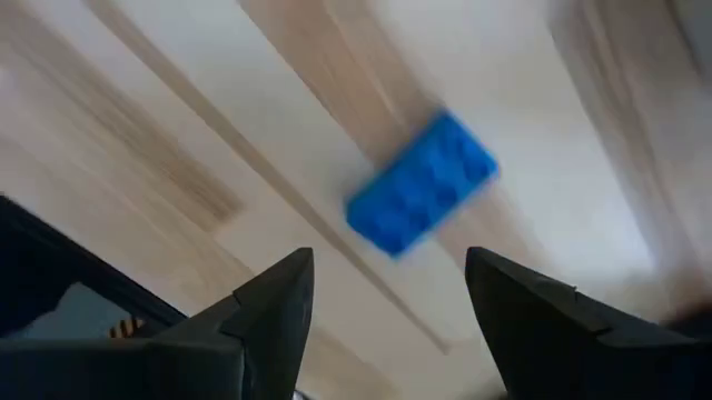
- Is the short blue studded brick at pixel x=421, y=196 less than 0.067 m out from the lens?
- nope
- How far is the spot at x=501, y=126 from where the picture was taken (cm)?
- 16.2 cm
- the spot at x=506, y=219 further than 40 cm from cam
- nope
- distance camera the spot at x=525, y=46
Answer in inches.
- 5.7 in
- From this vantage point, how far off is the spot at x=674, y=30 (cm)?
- 14.5 cm
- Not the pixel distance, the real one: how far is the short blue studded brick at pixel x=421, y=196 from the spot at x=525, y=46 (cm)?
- 7.4 cm
